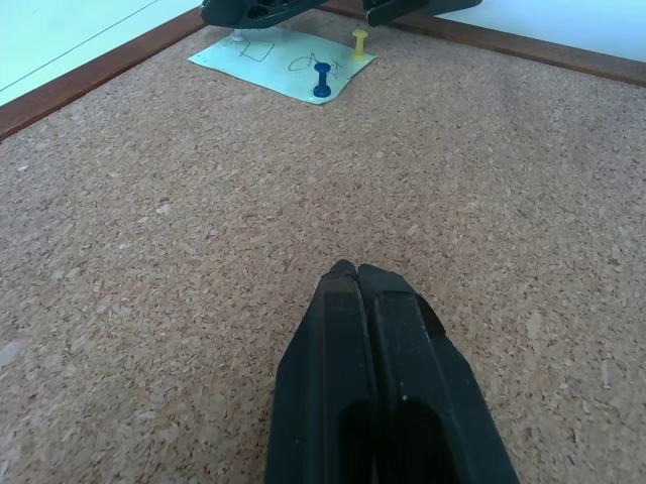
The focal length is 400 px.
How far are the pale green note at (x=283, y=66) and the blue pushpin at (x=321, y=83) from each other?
About 3.1 cm.

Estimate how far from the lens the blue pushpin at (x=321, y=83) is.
About 16.3 cm.

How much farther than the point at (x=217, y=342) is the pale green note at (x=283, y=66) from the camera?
About 8.5 cm.

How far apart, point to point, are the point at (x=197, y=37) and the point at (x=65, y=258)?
About 14.2 cm.

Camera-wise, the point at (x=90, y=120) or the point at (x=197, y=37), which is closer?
The point at (x=90, y=120).

